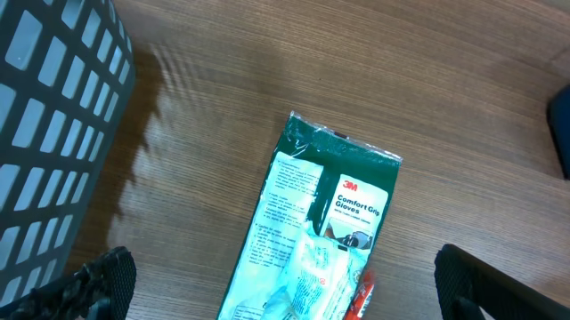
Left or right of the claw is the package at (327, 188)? right
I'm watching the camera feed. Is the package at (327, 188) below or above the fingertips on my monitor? above
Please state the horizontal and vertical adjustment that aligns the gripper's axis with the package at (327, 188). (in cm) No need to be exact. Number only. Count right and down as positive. (4, 9)
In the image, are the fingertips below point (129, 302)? no
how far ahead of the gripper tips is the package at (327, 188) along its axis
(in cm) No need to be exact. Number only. 19
